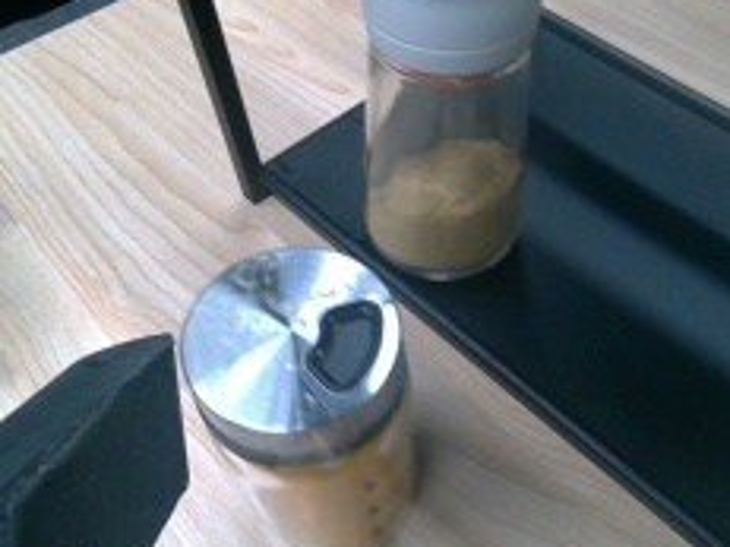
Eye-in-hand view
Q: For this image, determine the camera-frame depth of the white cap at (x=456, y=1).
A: 19cm.
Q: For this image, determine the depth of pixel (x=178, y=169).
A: 35cm.
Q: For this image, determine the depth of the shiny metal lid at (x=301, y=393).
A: 15cm.
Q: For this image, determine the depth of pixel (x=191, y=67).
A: 40cm.
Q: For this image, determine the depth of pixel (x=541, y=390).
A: 25cm.
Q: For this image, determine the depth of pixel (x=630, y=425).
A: 24cm.
